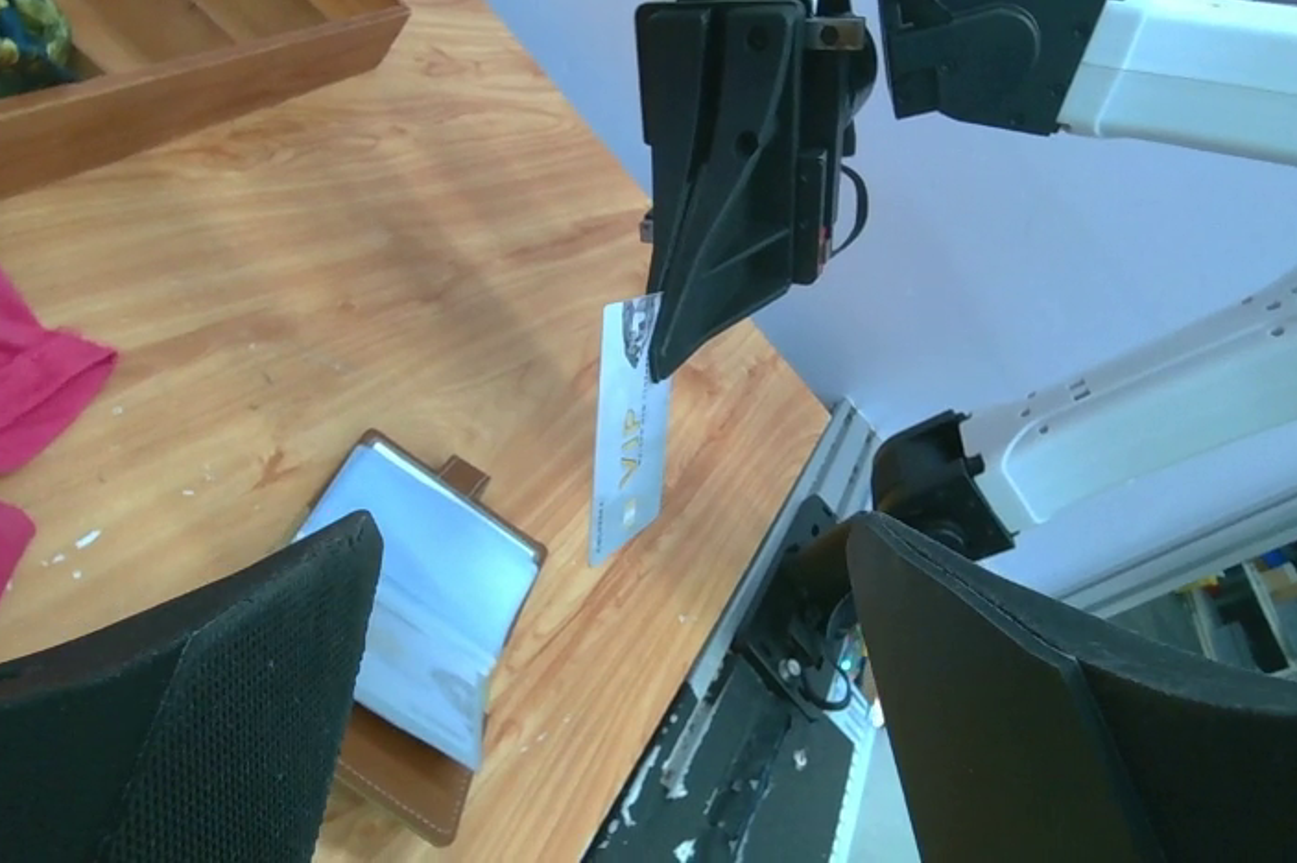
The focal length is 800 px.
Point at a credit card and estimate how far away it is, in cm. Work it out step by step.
Position in the image: (631, 441)
Edge pixels: (624, 545), (640, 298)
Size in pixels = √((640 - 624)² + (545 - 298)²) = 248 px
Physical size ≈ 8.3 cm
Distance = focal length · physical size / size in pixels = 800 · 8.3 / 248 = 26.8 cm
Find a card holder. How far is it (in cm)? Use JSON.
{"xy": [421, 596], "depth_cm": 32.5}
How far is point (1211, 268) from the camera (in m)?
0.64
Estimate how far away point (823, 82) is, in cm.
27.3
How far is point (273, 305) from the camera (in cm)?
37.3
